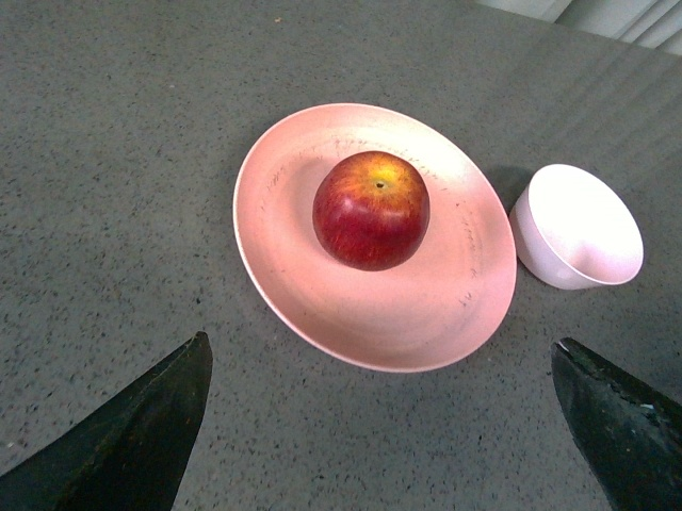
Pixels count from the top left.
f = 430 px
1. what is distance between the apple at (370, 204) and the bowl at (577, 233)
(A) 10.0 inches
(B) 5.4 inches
(A) 10.0 inches
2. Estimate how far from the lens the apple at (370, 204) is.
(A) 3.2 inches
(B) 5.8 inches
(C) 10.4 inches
(C) 10.4 inches
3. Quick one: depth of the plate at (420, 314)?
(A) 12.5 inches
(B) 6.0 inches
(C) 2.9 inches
(A) 12.5 inches
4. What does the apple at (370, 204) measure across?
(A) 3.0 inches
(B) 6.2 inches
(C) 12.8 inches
(A) 3.0 inches
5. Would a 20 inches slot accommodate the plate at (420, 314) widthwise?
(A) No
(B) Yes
(B) Yes
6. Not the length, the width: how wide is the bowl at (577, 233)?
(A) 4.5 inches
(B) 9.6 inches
(A) 4.5 inches
